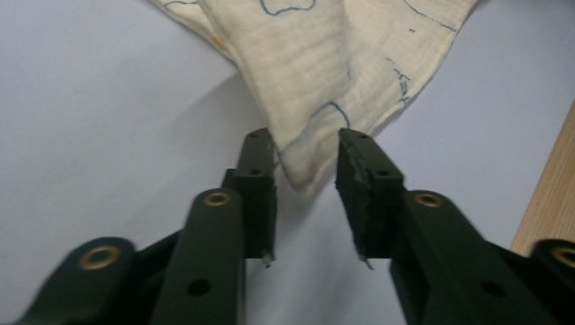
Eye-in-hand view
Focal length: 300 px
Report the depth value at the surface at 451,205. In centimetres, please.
It's about 7.2 centimetres away.
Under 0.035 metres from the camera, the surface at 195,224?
no
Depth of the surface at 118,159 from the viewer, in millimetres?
Estimated at 122 millimetres.
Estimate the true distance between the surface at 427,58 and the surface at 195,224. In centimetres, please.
~16.6 centimetres
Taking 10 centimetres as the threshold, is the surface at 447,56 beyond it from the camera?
yes
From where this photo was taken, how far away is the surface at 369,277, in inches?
Its depth is about 4.6 inches.
